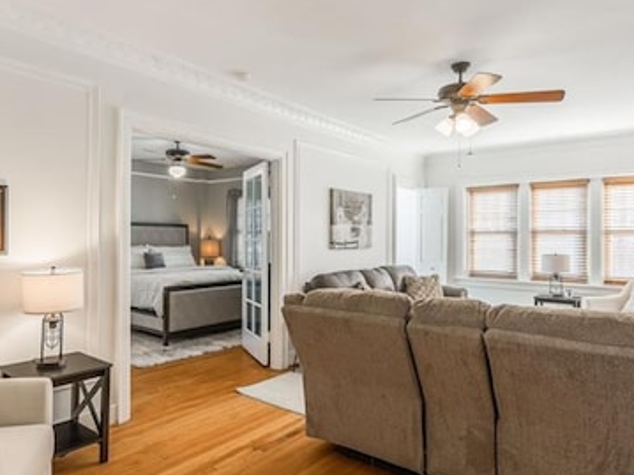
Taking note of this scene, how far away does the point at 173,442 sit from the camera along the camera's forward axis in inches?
122

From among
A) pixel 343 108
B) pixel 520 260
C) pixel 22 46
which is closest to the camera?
pixel 22 46

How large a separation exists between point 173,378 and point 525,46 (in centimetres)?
388

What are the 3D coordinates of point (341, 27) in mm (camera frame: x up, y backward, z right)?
(1297, -3047, 136)

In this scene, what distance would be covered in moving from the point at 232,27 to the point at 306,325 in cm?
189

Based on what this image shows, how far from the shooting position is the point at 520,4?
283 centimetres

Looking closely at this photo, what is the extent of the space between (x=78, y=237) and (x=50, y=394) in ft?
3.85

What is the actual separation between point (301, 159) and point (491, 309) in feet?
10.2

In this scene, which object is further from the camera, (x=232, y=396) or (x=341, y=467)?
(x=232, y=396)

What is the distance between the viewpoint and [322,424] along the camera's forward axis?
307cm

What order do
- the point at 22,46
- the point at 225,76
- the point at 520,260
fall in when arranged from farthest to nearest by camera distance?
the point at 520,260 → the point at 225,76 → the point at 22,46

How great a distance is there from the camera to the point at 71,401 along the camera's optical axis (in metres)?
3.02

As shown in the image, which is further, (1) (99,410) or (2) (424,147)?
(2) (424,147)

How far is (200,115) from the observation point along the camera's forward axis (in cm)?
393

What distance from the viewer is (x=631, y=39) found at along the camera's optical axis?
135 inches

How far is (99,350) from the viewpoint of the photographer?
3199 millimetres

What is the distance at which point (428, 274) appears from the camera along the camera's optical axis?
7.28 m

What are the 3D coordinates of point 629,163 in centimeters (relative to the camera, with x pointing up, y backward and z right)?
(89, -633, 371)

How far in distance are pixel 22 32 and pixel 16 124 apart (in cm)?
55

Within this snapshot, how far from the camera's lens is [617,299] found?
5.56m

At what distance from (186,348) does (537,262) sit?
15.6ft

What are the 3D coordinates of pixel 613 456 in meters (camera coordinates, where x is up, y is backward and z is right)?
(-0.90, -2.16, 1.20)

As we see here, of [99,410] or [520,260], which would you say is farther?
[520,260]
